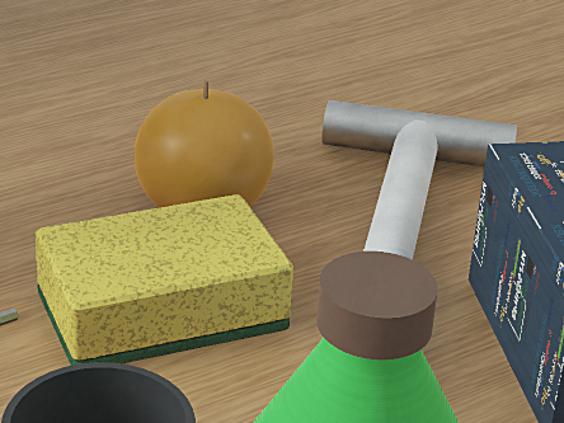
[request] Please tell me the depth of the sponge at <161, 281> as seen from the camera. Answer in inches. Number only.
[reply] 25.1
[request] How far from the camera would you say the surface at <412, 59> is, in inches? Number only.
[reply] 37.1
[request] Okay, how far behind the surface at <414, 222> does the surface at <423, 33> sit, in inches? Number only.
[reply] 9.9
